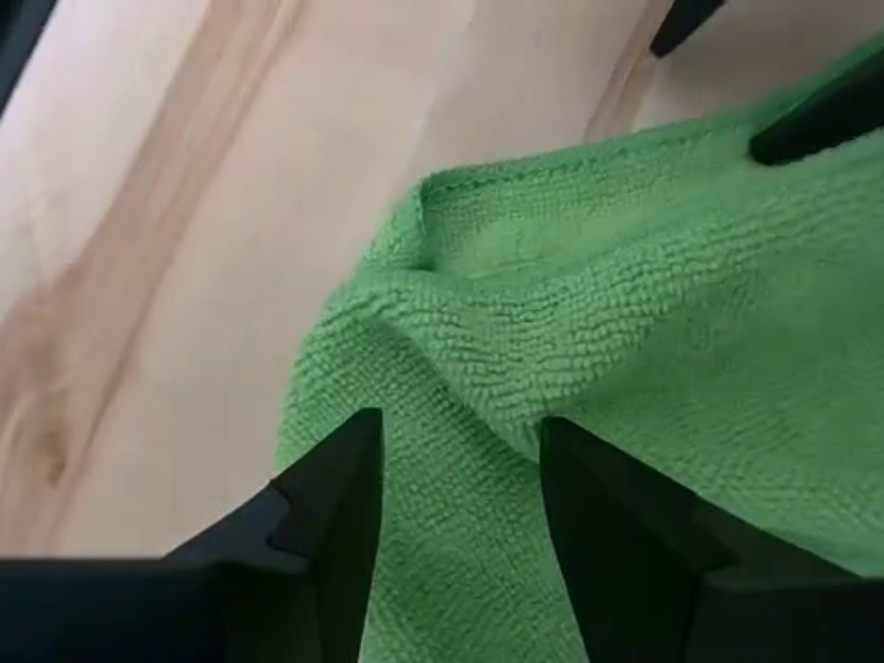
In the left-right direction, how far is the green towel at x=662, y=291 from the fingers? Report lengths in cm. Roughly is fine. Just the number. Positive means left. -4
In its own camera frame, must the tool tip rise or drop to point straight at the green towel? up
